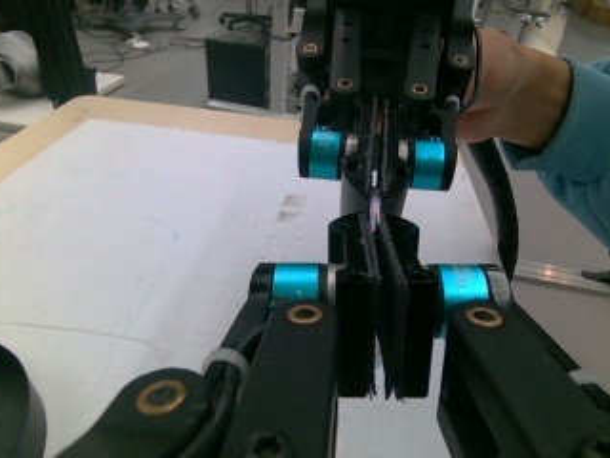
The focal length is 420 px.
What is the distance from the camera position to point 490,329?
2.53 inches

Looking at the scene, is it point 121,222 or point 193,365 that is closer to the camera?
point 193,365

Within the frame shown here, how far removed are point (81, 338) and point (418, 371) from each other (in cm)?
28.1

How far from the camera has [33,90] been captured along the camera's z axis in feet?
6.502

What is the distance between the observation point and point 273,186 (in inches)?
18.19

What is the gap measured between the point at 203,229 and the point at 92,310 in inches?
4.62

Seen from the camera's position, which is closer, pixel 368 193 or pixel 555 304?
pixel 368 193

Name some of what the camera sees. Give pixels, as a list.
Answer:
- thin pinkish strip [374, 205]

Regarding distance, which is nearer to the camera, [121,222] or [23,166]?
[121,222]

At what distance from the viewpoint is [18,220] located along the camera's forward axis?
1.271ft

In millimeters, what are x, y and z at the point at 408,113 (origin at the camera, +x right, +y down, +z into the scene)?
(33, -37, 131)

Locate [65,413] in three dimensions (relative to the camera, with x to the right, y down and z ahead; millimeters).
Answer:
(-142, 109, 253)

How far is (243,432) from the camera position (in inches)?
1.88

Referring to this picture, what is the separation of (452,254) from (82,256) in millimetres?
330

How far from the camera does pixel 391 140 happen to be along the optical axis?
0.122 m

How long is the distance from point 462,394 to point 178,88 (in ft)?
8.281

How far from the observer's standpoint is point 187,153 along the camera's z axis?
1.658ft

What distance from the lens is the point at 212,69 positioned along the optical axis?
2.084 metres
